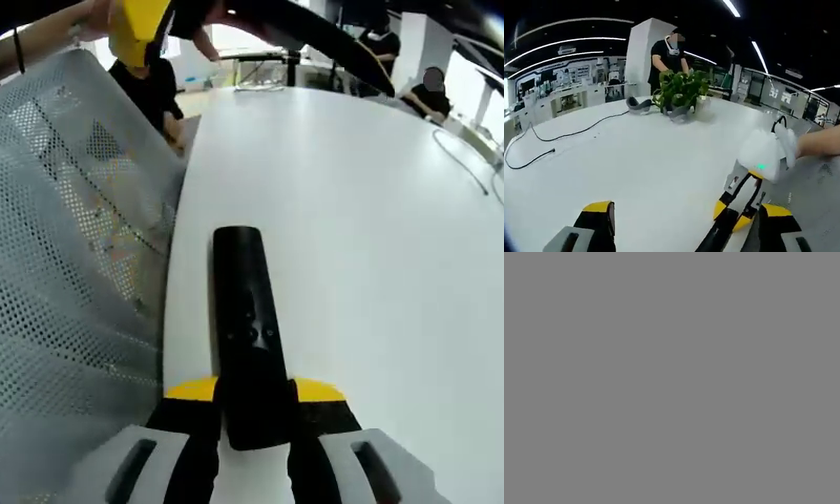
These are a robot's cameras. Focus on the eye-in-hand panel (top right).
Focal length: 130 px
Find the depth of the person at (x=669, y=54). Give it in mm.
1386 millimetres
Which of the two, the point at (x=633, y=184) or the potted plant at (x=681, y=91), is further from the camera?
the potted plant at (x=681, y=91)
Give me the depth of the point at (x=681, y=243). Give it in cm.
16.0 centimetres
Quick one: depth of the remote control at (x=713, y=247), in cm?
14.0 centimetres
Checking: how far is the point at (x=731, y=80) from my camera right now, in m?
1.725 metres
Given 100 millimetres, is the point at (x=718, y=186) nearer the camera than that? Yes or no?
no
